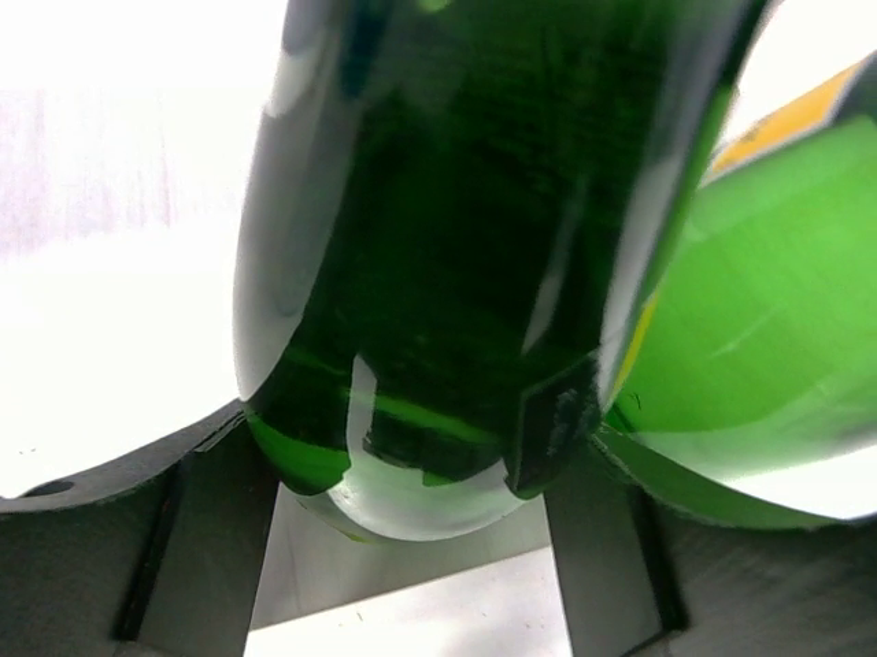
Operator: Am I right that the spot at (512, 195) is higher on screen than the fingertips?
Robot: yes
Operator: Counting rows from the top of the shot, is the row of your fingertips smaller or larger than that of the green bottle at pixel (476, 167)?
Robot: larger
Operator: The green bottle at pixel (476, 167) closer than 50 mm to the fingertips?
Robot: no
